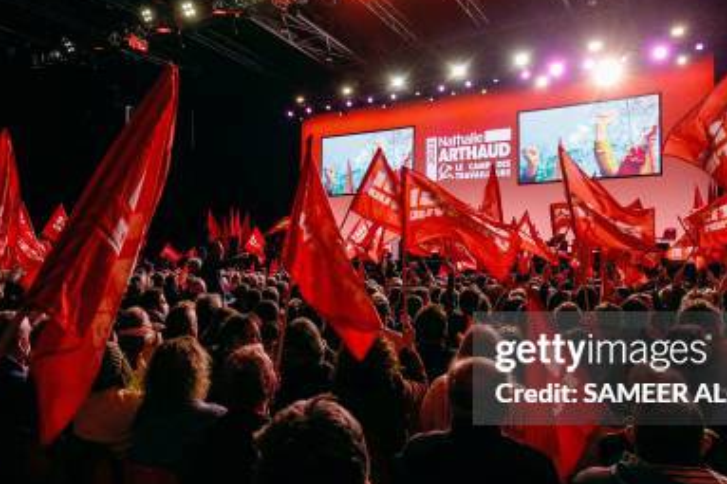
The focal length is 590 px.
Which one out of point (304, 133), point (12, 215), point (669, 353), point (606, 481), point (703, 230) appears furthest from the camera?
point (304, 133)

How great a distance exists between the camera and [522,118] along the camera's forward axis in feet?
57.0

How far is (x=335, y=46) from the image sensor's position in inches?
688

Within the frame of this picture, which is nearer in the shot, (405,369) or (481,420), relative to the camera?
(481,420)

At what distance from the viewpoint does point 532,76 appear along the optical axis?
17099 mm

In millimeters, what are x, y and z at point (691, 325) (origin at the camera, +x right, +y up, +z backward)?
(2273, -581, -4083)

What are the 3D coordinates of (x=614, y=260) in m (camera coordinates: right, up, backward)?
(3.92, -0.30, -9.23)

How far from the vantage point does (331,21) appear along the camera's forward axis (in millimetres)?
16357

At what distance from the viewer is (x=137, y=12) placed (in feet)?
44.7

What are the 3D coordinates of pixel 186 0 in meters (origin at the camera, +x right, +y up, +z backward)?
(-3.73, 5.08, -12.50)

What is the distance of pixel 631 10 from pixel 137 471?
15.3 m

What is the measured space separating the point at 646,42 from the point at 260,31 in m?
10.5

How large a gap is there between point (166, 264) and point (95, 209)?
16.8 meters

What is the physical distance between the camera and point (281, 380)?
12.4 ft

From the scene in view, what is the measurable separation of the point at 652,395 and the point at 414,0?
579 inches

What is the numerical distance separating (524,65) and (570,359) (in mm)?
13721

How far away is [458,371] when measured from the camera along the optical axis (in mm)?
2240

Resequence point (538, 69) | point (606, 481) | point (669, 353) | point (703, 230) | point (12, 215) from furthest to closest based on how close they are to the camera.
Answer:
point (538, 69) > point (703, 230) > point (12, 215) > point (669, 353) > point (606, 481)

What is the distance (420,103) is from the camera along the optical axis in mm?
19451

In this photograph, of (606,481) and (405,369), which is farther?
(405,369)

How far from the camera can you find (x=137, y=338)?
4050 mm

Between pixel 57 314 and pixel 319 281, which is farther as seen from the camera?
pixel 319 281

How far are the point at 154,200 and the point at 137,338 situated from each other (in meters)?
1.96
